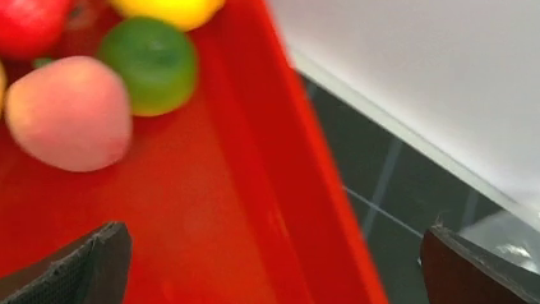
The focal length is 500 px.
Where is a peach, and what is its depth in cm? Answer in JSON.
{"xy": [69, 118], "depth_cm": 31.0}
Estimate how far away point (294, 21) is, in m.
0.47
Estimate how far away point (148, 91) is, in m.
0.36
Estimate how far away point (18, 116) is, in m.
0.31
